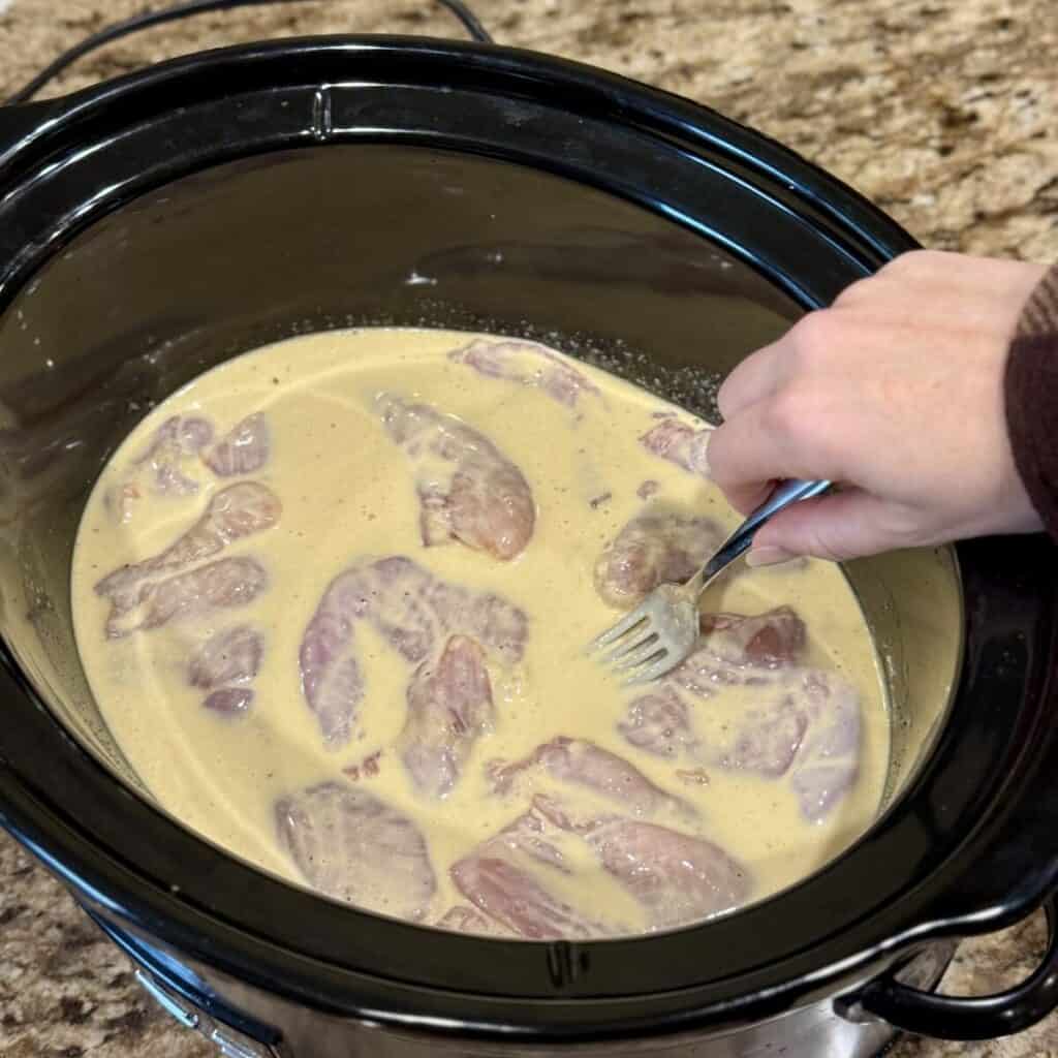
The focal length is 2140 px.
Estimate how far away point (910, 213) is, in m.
0.829
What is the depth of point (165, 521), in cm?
74.1
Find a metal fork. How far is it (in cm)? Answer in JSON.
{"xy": [679, 602], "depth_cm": 69.1}
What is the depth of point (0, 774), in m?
0.546
